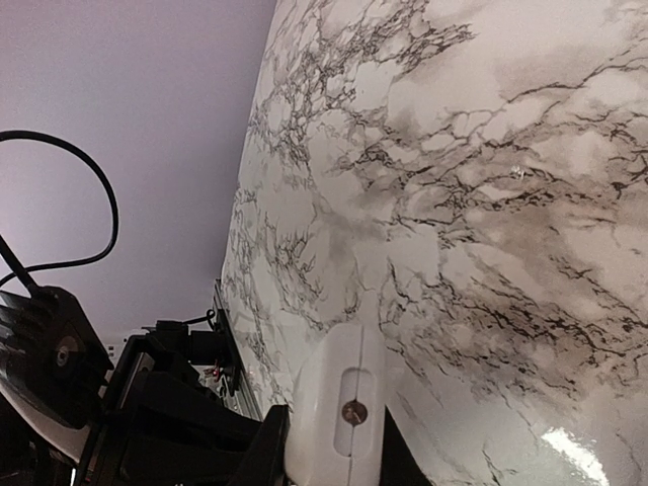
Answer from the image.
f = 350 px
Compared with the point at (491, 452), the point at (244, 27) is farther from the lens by 0.527 m.
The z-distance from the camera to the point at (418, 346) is 0.166 m.
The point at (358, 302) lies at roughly 0.223 m from the camera.
